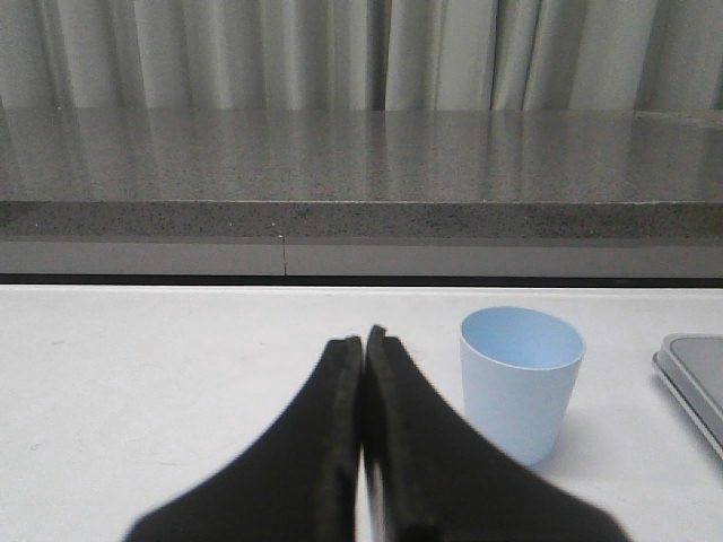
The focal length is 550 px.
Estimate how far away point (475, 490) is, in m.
0.06
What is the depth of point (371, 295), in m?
0.57
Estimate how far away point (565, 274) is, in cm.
59.4
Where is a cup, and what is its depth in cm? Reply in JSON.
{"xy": [520, 383], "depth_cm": 32.2}
